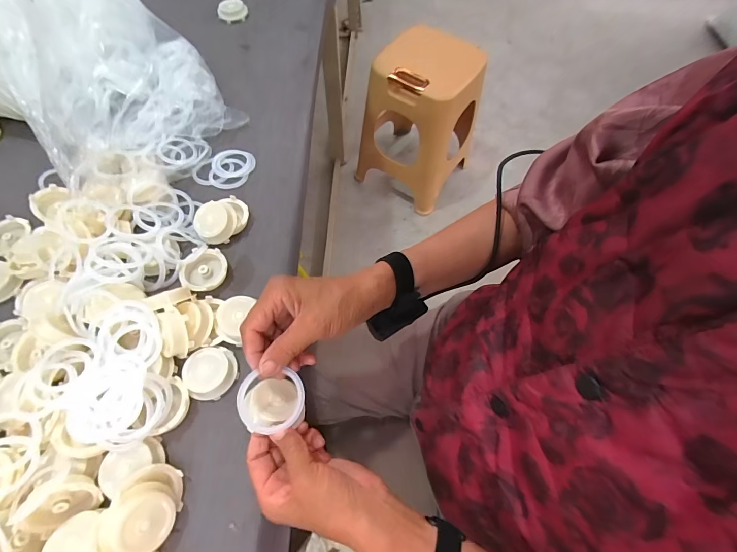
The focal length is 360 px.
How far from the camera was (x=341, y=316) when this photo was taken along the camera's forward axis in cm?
31.9

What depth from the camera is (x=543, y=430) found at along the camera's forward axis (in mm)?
241

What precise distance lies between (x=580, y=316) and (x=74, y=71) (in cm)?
76.3

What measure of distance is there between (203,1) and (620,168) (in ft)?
2.96

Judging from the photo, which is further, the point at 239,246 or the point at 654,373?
the point at 239,246

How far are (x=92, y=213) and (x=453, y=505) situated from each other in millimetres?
546

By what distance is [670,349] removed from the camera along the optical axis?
175 millimetres

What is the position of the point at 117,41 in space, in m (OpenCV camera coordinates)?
(-0.420, -0.392, 0.599)

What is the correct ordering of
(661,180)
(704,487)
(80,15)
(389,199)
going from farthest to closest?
1. (389,199)
2. (80,15)
3. (661,180)
4. (704,487)

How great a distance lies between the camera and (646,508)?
0.19 meters

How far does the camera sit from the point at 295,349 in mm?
313

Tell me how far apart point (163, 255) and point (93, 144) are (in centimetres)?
19.8

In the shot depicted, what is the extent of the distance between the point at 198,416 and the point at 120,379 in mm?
84

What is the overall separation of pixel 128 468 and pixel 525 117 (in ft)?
6.06

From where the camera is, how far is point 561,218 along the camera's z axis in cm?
33.4

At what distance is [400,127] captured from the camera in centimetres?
152.2

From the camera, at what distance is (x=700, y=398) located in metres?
0.17

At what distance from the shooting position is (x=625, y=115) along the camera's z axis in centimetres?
25.4

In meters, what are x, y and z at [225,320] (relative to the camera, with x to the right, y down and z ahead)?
(-0.163, 0.051, 0.407)

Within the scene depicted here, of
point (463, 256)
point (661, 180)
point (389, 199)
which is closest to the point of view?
point (661, 180)

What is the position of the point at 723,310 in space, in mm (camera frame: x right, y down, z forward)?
(166, 16, 168)

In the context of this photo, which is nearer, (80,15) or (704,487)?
(704,487)
